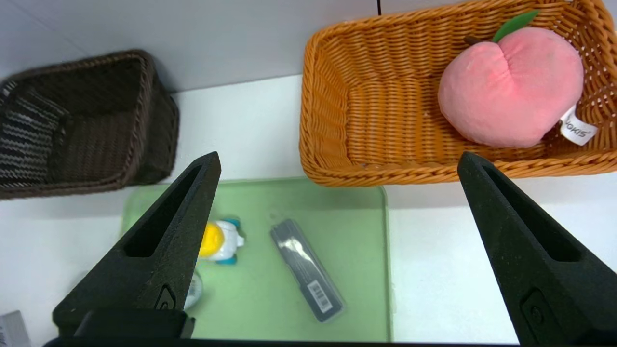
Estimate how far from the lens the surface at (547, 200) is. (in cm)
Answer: 33.5
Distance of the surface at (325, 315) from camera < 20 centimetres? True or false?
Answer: false
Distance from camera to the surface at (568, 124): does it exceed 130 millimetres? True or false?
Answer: true
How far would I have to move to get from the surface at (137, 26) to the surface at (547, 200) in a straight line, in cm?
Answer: 51.8
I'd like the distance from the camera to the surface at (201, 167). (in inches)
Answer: 4.2
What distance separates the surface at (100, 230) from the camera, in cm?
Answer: 47.6
